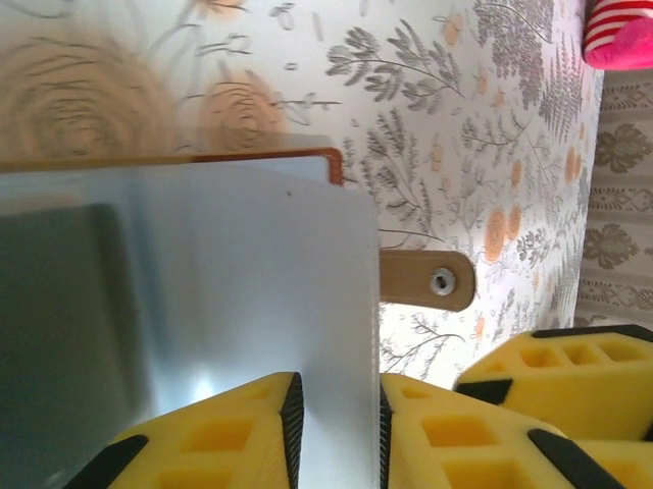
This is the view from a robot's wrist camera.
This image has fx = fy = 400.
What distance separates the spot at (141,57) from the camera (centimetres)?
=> Approximately 9.3 cm.
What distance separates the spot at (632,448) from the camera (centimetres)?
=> Approximately 8.6 cm.
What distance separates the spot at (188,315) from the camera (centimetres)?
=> Approximately 10.2 cm.
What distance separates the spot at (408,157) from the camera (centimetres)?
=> Approximately 18.5 cm.
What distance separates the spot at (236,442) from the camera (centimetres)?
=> Approximately 6.8 cm.
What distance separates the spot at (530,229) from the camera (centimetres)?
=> Approximately 34.7 cm.
